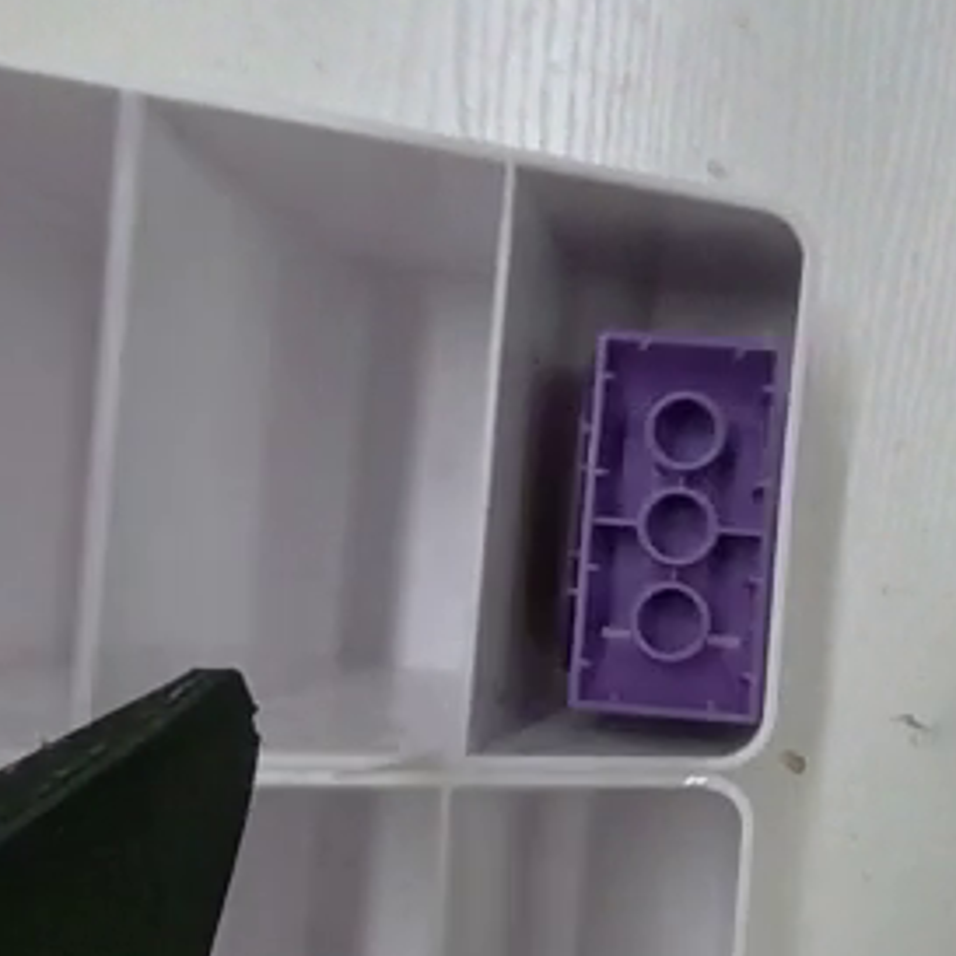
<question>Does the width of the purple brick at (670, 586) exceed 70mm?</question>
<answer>no</answer>
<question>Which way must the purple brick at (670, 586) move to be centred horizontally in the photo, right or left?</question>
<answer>left</answer>
